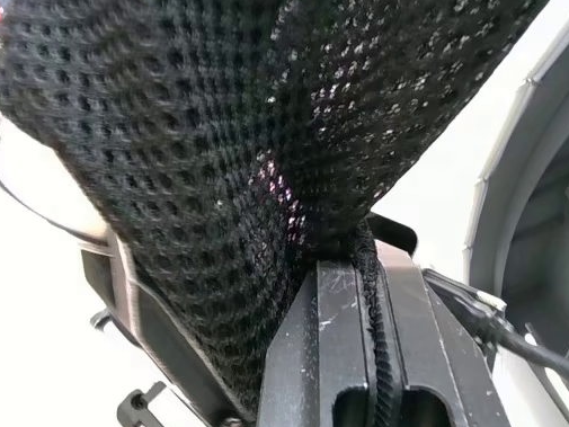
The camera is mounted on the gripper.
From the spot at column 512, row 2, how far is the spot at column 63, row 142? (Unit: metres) 0.069
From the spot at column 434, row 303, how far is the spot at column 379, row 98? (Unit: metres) 0.036
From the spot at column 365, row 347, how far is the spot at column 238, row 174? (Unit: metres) 0.035
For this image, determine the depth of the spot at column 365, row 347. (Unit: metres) 0.064
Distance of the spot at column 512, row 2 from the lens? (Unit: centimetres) 6.1
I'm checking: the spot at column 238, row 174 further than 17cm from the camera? nope
